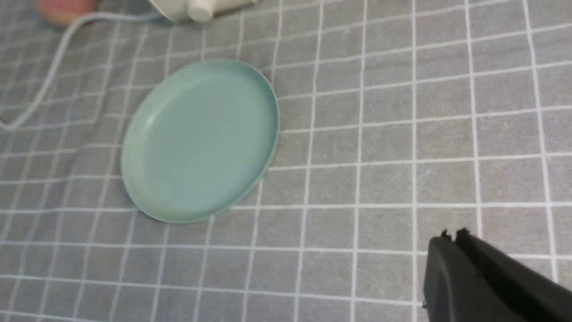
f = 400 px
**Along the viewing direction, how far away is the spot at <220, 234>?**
39.9cm

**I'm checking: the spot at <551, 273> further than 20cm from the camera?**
Yes

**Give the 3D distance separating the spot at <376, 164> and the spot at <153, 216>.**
23.1cm

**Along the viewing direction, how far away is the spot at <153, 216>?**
41.7cm

